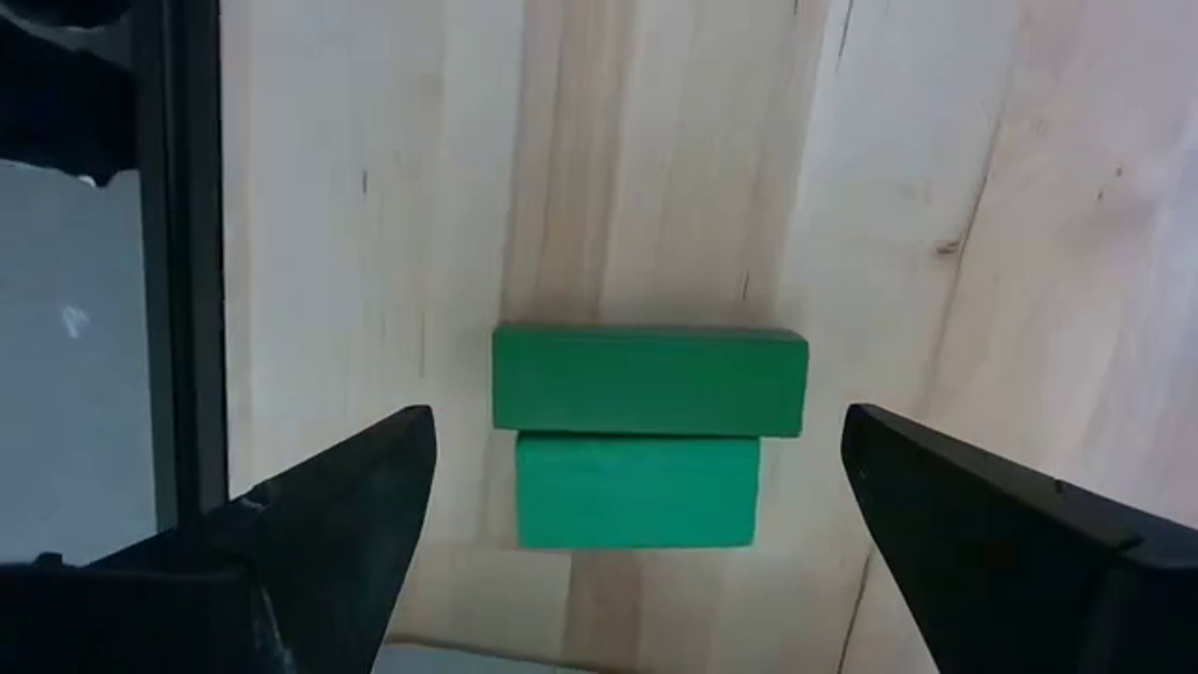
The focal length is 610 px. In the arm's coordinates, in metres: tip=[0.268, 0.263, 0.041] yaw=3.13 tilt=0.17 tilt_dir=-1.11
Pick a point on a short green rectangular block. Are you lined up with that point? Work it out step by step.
Short green rectangular block: pixel (648, 382)
Where the gripper would land: (652, 378)
Error right in the picture ≈ -0.001 m
Error up in the picture ≈ -0.001 m
Picture right, in the arm's axes = (cos(yaw), sin(yaw)) = (cos(3.13), sin(3.13)) = (-1.000, 0.012)
Picture up, in the arm's axes = (-sin(yaw), cos(yaw)) = (-0.012, -1.000)
Move = error right × picture right + error up × picture up = -0.001 × (-1.000, 0.012) + (-0.001) × (-0.012, -1.000) = (0.001, 0.001) m
Target = tip + move = (0.268, 0.263) + (0.001, 0.001) = (0.269, 0.264) m
Length of the move = √(0.001² + 0.001²) = 0.001 m
Lined up (within 0.02 m)? 0.001 < 0.02, so yes
